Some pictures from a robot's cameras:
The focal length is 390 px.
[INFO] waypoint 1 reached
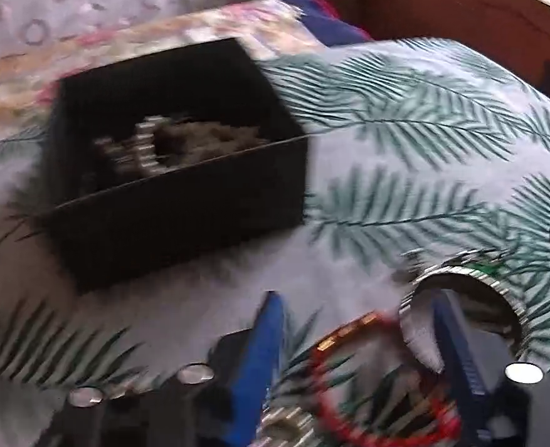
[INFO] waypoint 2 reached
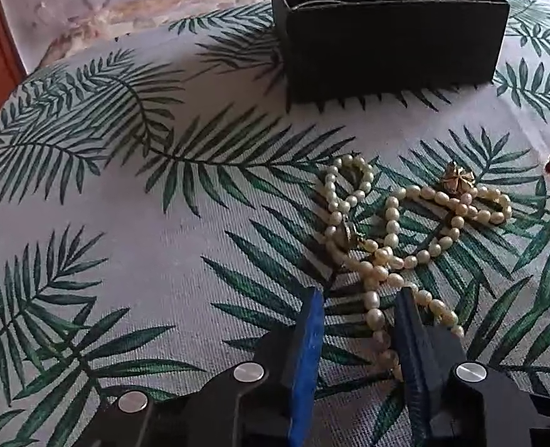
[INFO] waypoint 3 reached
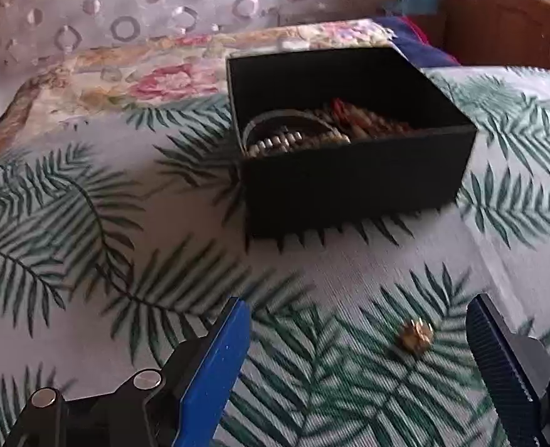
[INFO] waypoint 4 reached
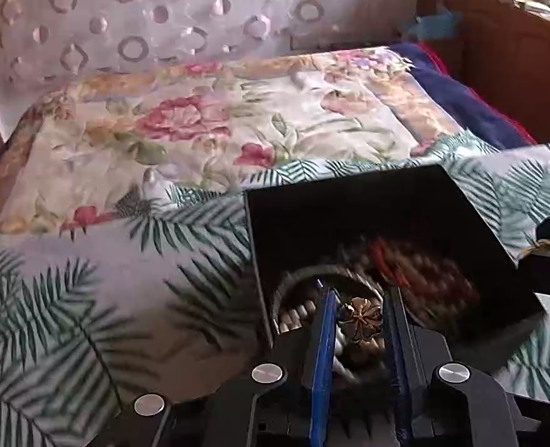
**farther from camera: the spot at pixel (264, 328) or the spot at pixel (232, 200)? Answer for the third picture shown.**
The spot at pixel (232, 200).

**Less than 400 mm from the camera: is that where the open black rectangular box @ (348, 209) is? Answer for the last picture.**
Yes.

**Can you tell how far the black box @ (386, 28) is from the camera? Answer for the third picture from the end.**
Its depth is about 171 mm.

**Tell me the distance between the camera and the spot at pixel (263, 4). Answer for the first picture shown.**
The depth is 1277 mm.

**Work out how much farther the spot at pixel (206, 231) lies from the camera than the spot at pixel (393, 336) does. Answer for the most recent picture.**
It's 191 mm farther away.

